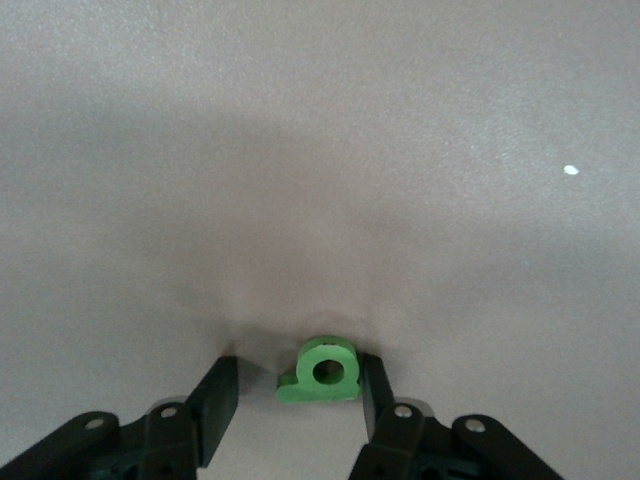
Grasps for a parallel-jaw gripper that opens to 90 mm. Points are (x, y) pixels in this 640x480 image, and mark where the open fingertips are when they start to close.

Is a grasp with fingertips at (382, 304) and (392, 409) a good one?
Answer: No

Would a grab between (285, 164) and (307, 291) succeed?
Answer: No

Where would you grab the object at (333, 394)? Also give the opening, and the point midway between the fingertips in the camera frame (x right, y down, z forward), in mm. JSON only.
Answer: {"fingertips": [[310, 311], [324, 416]], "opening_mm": 46, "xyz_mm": [-2, 47, 151]}

